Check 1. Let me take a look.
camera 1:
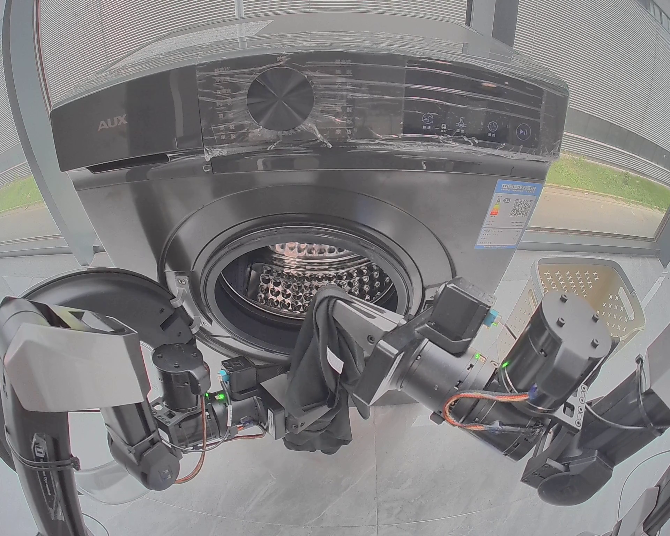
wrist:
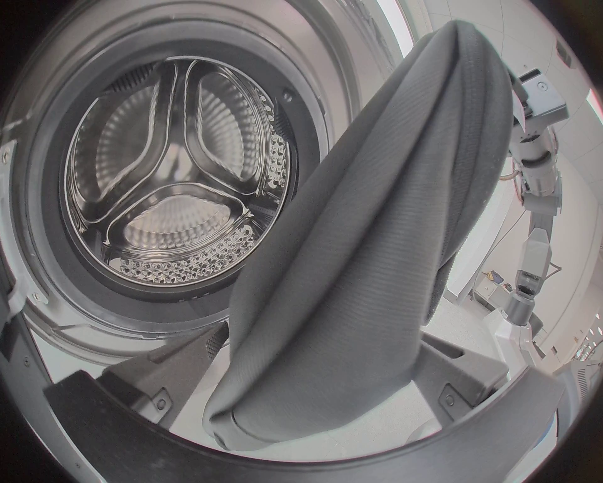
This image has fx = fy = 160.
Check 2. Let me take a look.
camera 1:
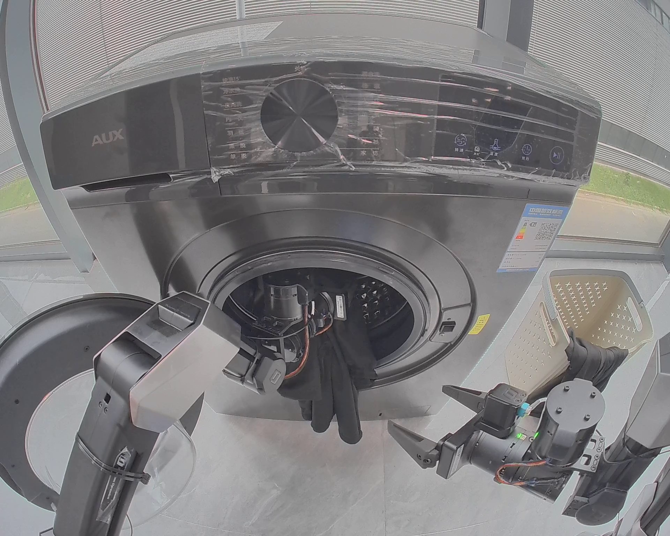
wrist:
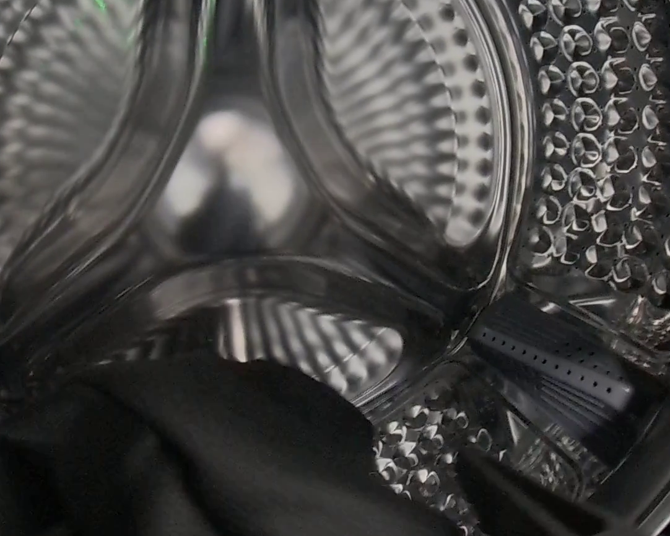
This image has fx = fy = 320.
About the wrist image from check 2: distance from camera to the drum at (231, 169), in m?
0.177
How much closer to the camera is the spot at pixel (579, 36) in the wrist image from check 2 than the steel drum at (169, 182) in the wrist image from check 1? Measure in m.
0.124
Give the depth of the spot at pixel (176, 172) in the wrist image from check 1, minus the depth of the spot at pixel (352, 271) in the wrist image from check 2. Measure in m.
0.060
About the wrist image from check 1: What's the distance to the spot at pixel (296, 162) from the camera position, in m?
0.227
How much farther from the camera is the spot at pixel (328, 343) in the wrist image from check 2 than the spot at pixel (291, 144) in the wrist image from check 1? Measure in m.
0.059
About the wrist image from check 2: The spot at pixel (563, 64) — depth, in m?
0.192
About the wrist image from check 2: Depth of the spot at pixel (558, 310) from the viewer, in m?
0.236
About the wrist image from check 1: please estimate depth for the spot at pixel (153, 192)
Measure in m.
0.274
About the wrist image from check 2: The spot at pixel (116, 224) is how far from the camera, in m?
0.162
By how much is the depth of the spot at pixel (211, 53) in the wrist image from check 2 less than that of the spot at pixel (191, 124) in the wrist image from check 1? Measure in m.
0.112
